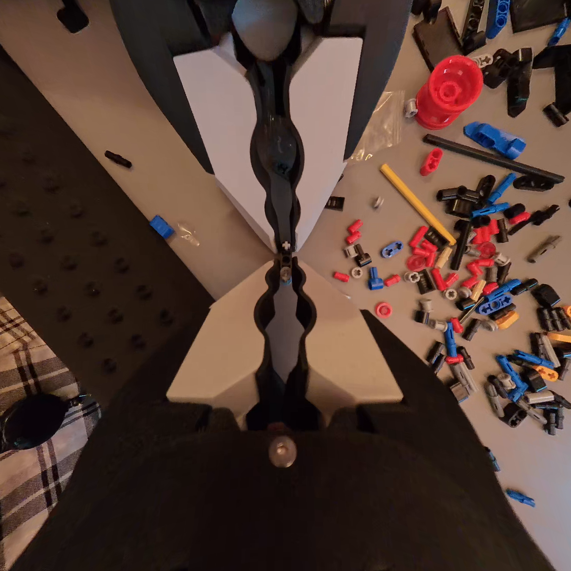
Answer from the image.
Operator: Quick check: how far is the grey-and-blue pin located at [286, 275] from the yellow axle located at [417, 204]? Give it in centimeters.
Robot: 10 centimeters
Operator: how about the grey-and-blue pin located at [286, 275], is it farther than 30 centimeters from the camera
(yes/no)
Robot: No
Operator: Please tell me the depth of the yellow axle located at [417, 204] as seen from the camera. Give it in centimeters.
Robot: 16 centimeters
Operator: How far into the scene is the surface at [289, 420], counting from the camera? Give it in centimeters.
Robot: 16 centimeters
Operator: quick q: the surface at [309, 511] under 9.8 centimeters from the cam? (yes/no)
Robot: Yes
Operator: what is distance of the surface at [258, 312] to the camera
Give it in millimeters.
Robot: 93 millimeters
